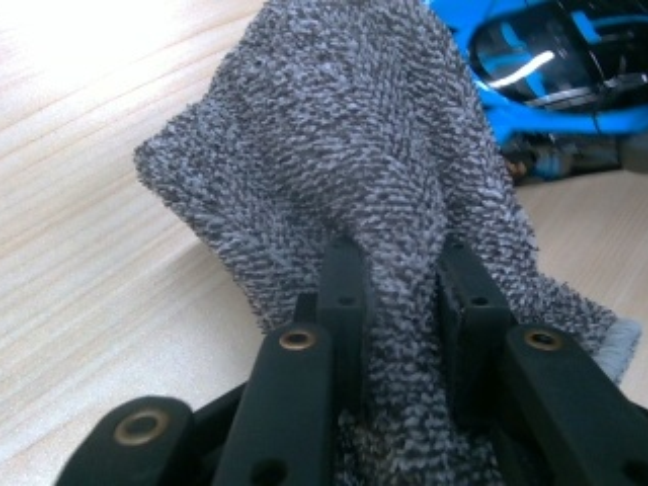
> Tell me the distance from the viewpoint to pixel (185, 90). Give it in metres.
That's 0.201 m.
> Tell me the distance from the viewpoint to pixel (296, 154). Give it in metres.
That's 0.097 m.
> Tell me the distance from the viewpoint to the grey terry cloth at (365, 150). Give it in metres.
That's 0.091 m.
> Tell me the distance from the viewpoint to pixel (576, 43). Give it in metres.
That's 0.127 m.
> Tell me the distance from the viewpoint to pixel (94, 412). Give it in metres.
That's 0.142 m.
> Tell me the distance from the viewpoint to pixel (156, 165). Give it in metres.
That's 0.112 m.
